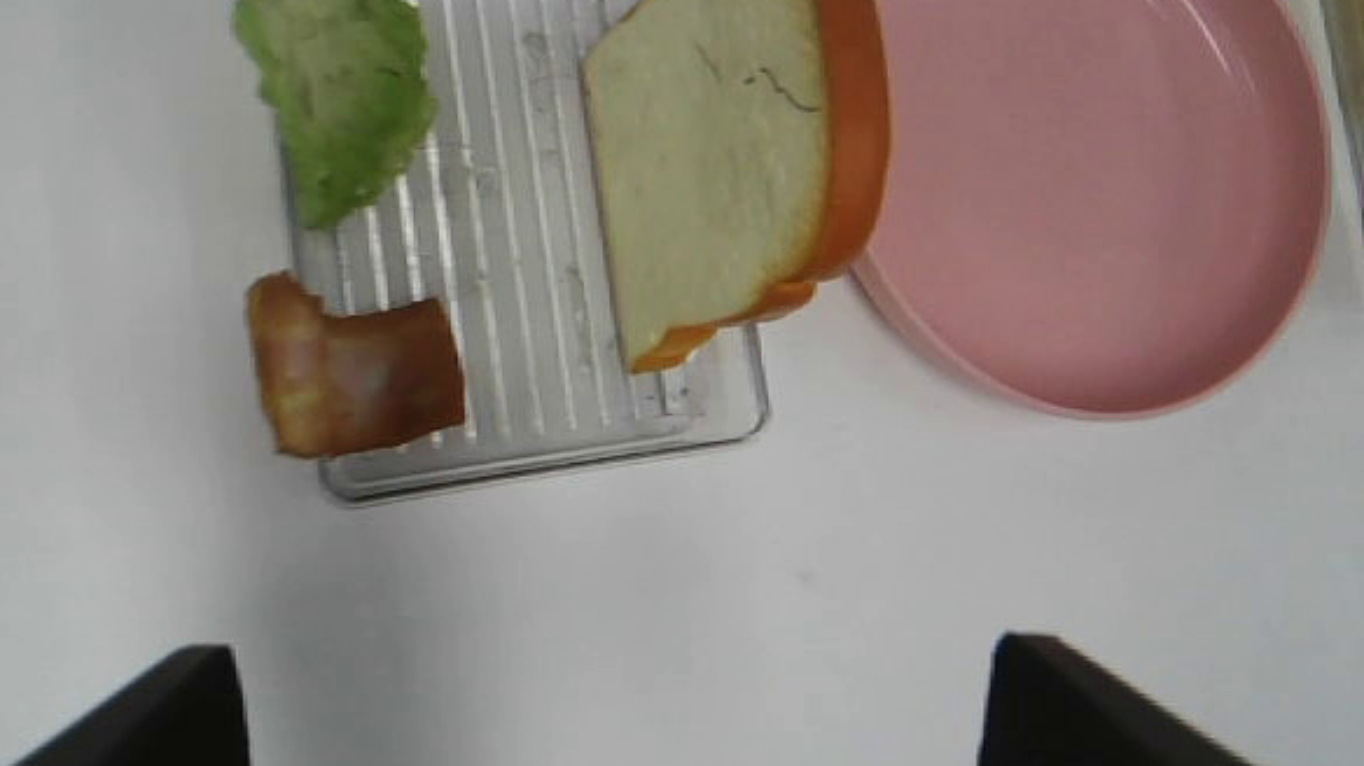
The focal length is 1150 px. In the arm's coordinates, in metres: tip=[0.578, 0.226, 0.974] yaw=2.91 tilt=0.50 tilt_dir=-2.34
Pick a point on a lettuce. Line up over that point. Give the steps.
Lettuce: pixel (323, 24)
Spot straight below the gripper: (379, 567)
Error right in the picture ≈ -0.022 m
Error up in the picture ≈ 0.163 m
Picture right, in the arm's axes = (cos(yaw), sin(yaw)) = (cos(2.91), sin(2.91)) = (-0.973, 0.230)
Picture up, in the arm's axes = (-sin(yaw), cos(yaw)) = (-0.230, -0.973)
Move = error right × picture right + error up × picture up = -0.022 × (-0.973, 0.230) + 0.163 × (-0.230, -0.973) = (-0.016, -0.164) m
Goal = tip + move = (0.578, 0.226) + (-0.016, -0.164) = (0.562, 0.062) m
Length of the move = √((-0.016)² + (-0.164)²) = 0.165 m
Already lined up (within 0.02 m)? 0.165 ≥ 0.02, so no
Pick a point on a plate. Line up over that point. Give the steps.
Plate: pixel (1101, 225)
Spot straight below the gripper: (379, 567)
Error right in the picture ≈ 0.267 m
Error up in the picture ≈ 0.128 m
Picture right, in the arm's axes = (cos(yaw), sin(yaw)) = (cos(2.91), sin(2.91)) = (-0.973, 0.230)
Picture up, in the arm's axes = (-sin(yaw), cos(yaw)) = (-0.230, -0.973)
Move = error right × picture right + error up × picture up = 0.267 × (-0.973, 0.230) + 0.128 × (-0.230, -0.973) = (-0.289, -0.063) m
Goal = tip + move = (0.578, 0.226) + (-0.289, -0.063) = (0.289, 0.163) m
Length of the move = √((-0.289)² + (-0.063)²) = 0.296 m
Already lined up (within 0.02 m)? 0.296 ≥ 0.02, so no
